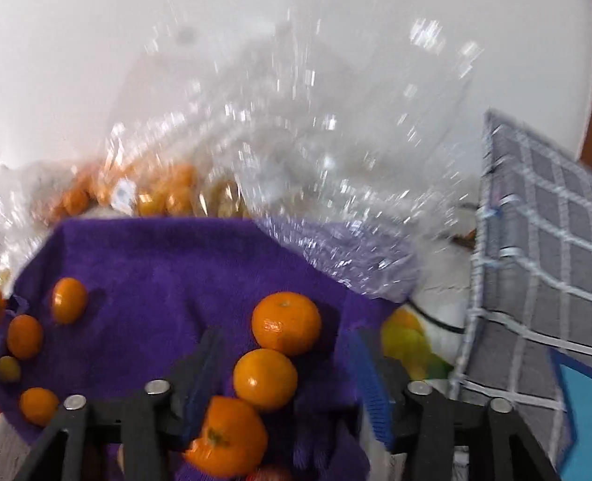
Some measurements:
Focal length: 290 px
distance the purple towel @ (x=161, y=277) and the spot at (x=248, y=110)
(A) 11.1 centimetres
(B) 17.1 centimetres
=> (B) 17.1 centimetres
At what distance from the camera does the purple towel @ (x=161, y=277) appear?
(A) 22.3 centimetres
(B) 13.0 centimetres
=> (A) 22.3 centimetres
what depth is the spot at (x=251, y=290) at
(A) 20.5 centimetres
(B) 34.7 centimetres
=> (A) 20.5 centimetres
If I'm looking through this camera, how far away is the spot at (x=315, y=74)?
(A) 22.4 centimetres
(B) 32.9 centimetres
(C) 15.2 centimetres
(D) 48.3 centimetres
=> (A) 22.4 centimetres
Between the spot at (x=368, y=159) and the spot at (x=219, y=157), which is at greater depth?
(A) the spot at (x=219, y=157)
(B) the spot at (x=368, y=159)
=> (A) the spot at (x=219, y=157)
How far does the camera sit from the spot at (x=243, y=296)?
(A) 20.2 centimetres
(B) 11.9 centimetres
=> (A) 20.2 centimetres
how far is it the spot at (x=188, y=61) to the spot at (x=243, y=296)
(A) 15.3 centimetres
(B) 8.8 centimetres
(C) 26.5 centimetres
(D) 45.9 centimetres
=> (C) 26.5 centimetres
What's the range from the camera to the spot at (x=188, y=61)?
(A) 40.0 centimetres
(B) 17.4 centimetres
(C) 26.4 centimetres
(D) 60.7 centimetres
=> (C) 26.4 centimetres
